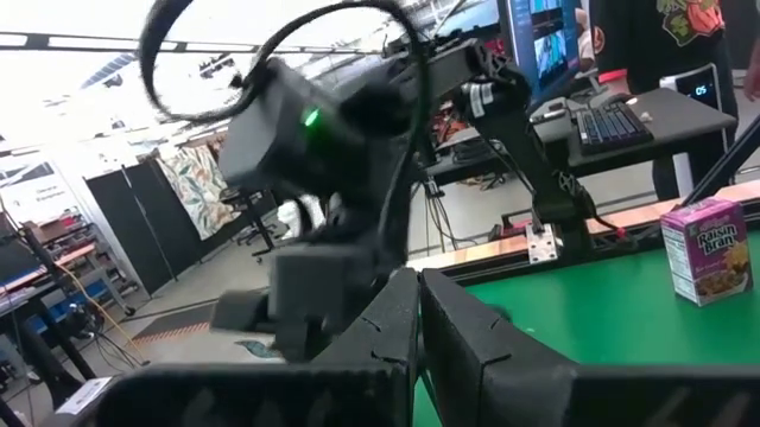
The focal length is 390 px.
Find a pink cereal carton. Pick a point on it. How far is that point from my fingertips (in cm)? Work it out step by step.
Where the fingertips would meet: pixel (419, 284), depth ~ 11.0 cm
Pink cereal carton: pixel (703, 227), depth ~ 46.1 cm
Forward = object depth - fingertip depth = 46.1 - 11.0 = 35.1 cm
Right of the fingertips ~ 37.8 cm
Down from the fingertips ~ -0.7 cm
Straight-line distance = sqrt(forward**2 + right**2 + down**2) = sqrt(35.1**2 + 37.8**2 + (-0.7)**2) = 51.6 cm
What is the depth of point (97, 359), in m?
3.259
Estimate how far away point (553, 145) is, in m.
1.033
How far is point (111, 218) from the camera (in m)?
4.633
